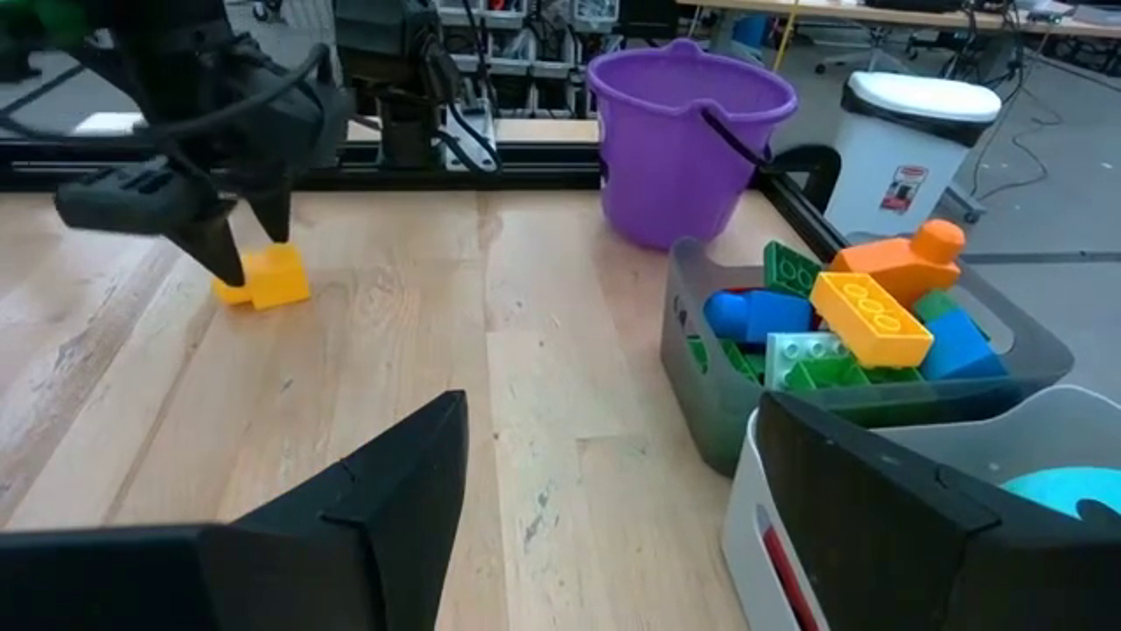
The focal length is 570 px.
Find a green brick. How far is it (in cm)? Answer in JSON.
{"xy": [834, 370], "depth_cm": 29.3}
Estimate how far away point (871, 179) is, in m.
1.85
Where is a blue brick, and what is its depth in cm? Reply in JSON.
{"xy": [964, 358], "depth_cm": 28.3}
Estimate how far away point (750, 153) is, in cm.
39.8
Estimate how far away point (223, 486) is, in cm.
29.0
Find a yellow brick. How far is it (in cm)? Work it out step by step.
Position in the image: (881, 332)
Opposite edges: (819, 275), (914, 366)
Size in the image = √((914 - 819)² + (366 - 275)²) = 132 px
True size ≈ 7.0 cm
Depth = focal length · true size / size in the image = 570 · 7.0 / 132 = 30.2 cm
